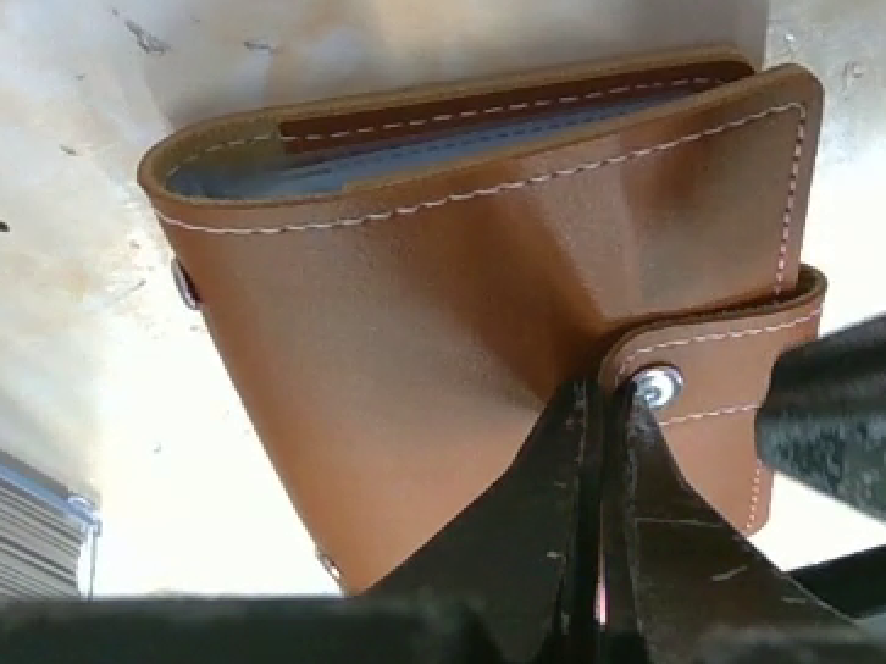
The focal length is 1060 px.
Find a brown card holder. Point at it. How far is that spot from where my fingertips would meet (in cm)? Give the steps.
Where the fingertips would meet: pixel (598, 420), depth ≈ 14.9 cm
Brown card holder: pixel (455, 240), depth ≈ 12.5 cm
Ahead = object depth − fingertip depth = 12.5 − 14.9 = -2.4 cm
Right of the fingertips ≈ -1.7 cm
Down from the fingertips ≈ -2.4 cm
Total distance = √(ahead² + right² + down²) = √((-2.4)² + (-1.7)² + (-2.4)²) = 3.8 cm
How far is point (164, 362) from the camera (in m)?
0.149
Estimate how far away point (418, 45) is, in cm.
12.0
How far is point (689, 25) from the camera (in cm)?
12.7
